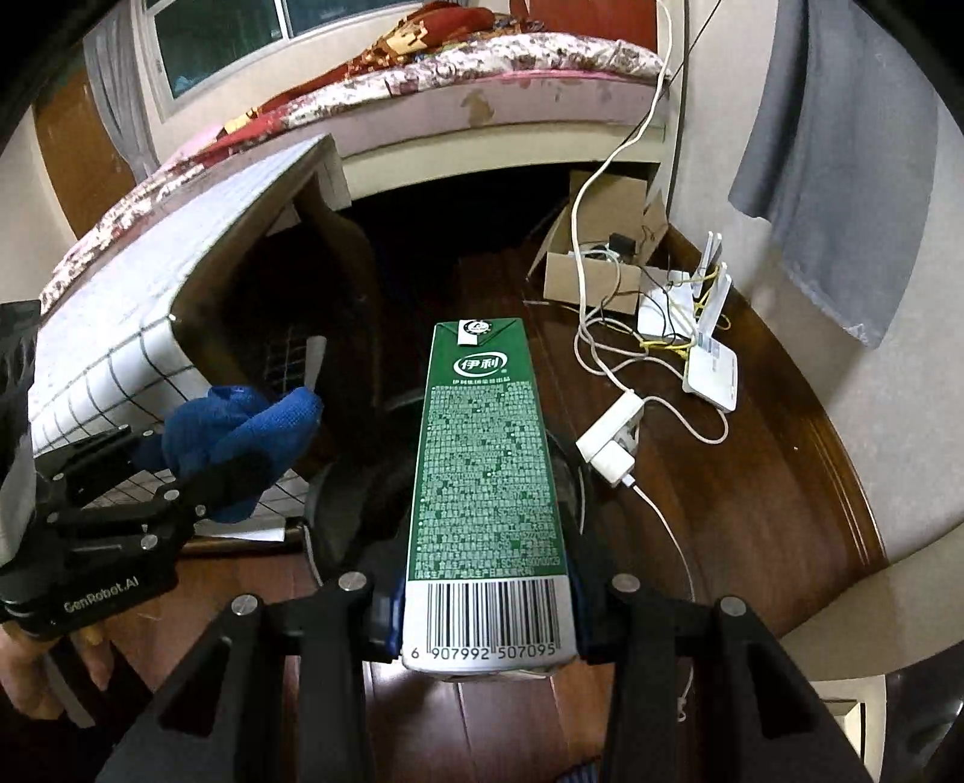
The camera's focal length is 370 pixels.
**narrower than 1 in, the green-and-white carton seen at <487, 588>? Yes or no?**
no

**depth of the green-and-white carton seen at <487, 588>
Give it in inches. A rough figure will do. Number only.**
3

